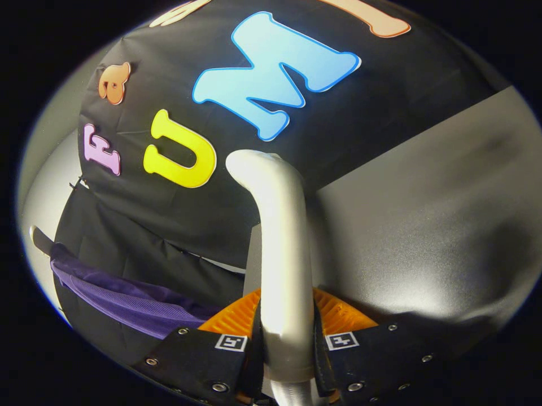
**Question:** How far away does point [424, 186] sit from the point where this was shot (cm)? A rough figure will do. Reply in plain English.
**Answer:** Roughly 11cm.

**Question:** Which one is more in the foreground, the black cloth wall at [173, 237] or point [297, 309]? Reply in plain English.
**Answer:** Point [297, 309] sits closer.

